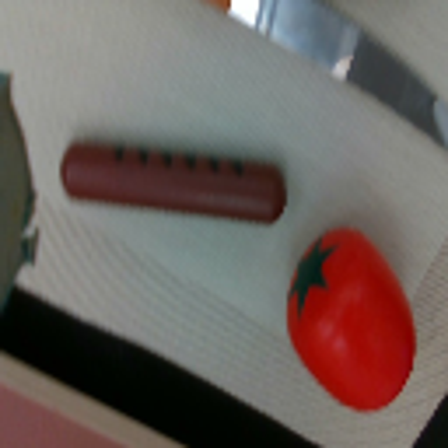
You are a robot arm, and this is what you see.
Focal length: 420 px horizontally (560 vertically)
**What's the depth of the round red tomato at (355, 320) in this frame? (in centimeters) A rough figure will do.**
18 centimeters

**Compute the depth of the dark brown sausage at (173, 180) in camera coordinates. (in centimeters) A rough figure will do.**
19 centimeters

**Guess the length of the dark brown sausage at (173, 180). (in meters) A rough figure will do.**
0.10 meters

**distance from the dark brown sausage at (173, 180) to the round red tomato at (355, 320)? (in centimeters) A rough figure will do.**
9 centimeters

